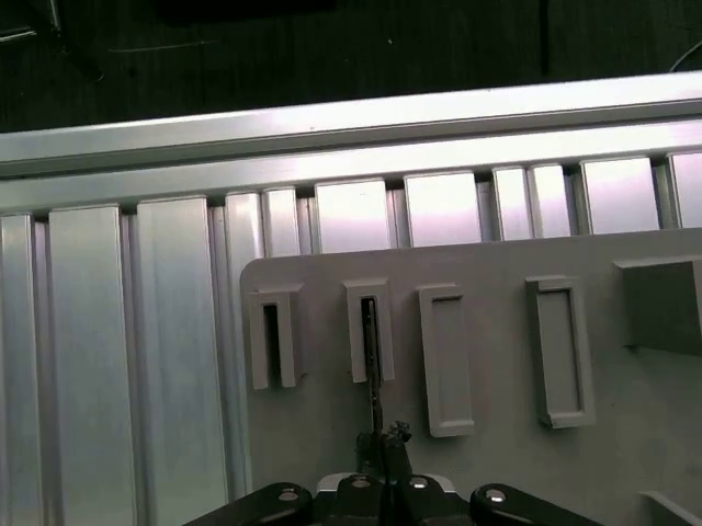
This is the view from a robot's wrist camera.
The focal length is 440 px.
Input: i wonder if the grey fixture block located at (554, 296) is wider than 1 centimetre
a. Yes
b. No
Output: a
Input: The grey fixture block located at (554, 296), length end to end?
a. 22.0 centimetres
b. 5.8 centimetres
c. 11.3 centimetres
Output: b
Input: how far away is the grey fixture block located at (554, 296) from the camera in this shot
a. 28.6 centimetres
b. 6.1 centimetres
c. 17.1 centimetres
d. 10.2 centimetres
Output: c
